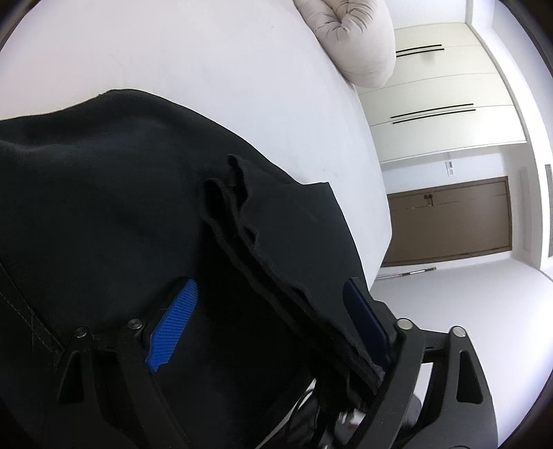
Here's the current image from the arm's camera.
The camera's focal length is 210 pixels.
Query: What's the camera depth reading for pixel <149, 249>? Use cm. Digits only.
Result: 10.0
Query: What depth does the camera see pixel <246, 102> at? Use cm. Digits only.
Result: 20.5
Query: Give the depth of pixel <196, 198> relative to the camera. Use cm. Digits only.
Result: 12.7
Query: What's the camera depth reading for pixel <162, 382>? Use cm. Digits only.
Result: 8.6
